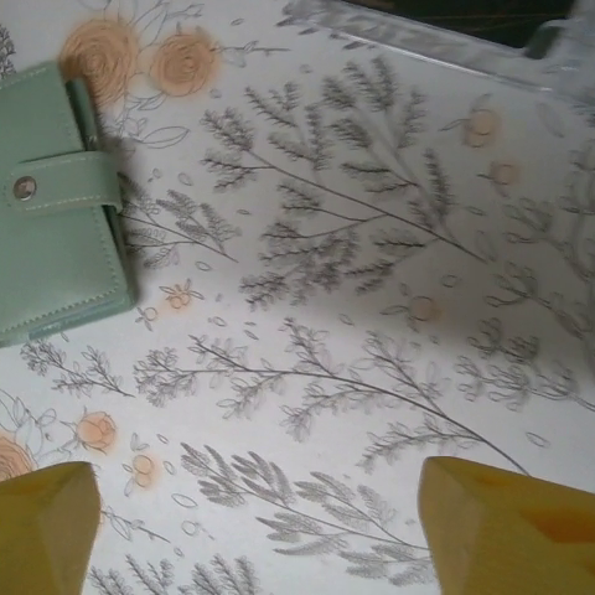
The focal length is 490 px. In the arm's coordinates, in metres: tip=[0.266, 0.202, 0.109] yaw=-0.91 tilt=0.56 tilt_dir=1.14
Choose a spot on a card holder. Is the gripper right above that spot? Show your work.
Card holder: at (32, 205)
Where the gripper would land: (326, 402)
Gap right in the picture ≈ -0.113 m
Gap up in the picture ≈ 0.080 m
Picture right, in the arm's axes = (cos(yaw), sin(yaw)) = (cos(-0.91), sin(-0.91)) = (0.614, -0.790)
Picture up, in the arm's axes = (-sin(yaw), cos(yaw)) = (0.790, 0.614)
Move = gap right × picture right + gap up × picture up = -0.113 × (0.614, -0.790) + 0.080 × (0.790, 0.614) = (-0.006, 0.138) m
Goal = tip + move = (0.266, 0.202) + (-0.006, 0.138) = (0.260, 0.340) m
Length of the move = √((-0.006)² + 0.138²) = 0.138 m
Lined up (within 0.02 m)? 0.138 ≥ 0.02, so no
